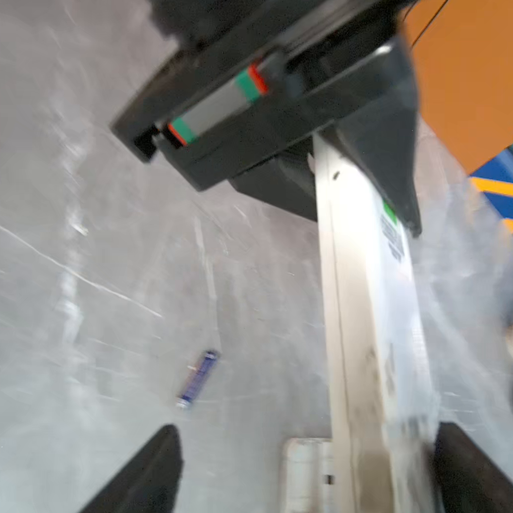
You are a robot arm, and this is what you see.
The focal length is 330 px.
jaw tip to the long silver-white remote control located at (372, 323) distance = 4 centimetres.
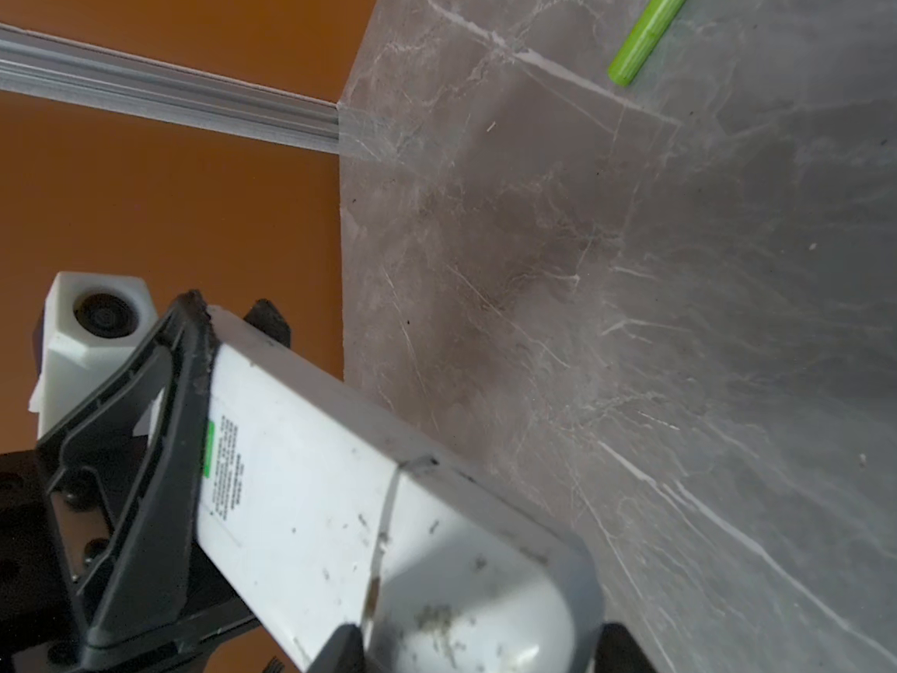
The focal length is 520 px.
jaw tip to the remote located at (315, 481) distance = 4 centimetres.
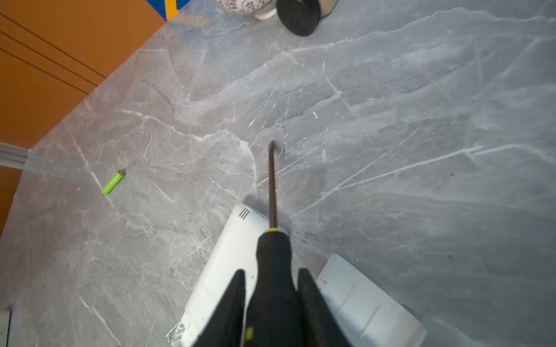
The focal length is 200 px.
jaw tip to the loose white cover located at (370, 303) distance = 7 centimetres.
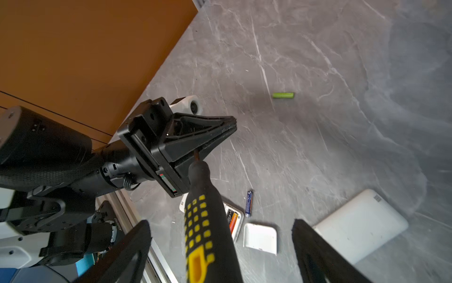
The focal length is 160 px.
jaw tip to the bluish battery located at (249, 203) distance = 22 centimetres.
